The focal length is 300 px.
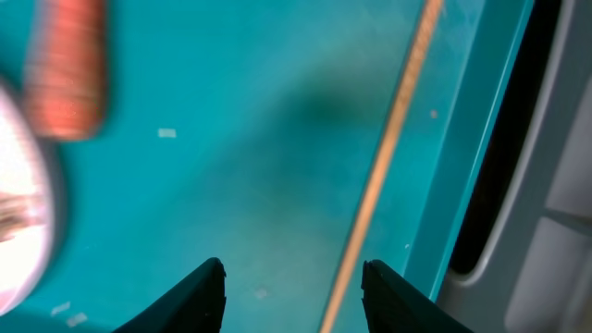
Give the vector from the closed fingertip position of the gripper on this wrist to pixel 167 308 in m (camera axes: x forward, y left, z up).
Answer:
(-0.033, 0.026, 0.005)

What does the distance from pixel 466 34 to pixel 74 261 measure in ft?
0.84

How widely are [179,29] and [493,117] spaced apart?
6.20 inches

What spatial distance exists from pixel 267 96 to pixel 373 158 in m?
0.07

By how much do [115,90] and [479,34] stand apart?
18.8 cm

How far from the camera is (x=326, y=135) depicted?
15.9 centimetres

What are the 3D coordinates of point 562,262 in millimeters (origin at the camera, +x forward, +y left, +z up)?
(100, -90, -33)

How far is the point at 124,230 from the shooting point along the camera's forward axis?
179 mm

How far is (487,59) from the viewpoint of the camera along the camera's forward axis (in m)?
0.14

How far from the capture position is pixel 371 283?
0.09m

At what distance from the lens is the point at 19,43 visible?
0.16m

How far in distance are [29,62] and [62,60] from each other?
0.04m

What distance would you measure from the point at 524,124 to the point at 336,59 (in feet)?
0.29

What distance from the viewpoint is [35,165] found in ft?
0.52

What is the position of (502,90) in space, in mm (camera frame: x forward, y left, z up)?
(131, -92, 33)

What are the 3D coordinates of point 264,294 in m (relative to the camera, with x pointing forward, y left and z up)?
(0.181, 0.018, -0.078)

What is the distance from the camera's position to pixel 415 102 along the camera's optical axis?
15.2 cm

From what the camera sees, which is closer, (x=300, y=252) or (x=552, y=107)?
(x=552, y=107)

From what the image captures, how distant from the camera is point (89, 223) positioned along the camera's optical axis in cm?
18.0

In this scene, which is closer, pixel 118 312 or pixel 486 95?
pixel 486 95

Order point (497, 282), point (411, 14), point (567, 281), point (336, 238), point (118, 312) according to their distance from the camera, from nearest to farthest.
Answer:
point (567, 281) → point (497, 282) → point (411, 14) → point (336, 238) → point (118, 312)

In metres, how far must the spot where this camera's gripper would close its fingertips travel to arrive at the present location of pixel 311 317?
0.10

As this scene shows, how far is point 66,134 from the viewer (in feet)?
0.48

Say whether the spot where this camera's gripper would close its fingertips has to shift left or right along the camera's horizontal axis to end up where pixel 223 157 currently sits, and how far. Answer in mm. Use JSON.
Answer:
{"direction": "left", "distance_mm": 38}

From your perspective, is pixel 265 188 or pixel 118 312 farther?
pixel 118 312

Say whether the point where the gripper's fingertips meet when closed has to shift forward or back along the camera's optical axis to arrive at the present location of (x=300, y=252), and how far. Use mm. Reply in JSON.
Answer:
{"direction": "forward", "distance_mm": 79}

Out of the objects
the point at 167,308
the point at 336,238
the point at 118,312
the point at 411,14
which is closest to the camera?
the point at 167,308
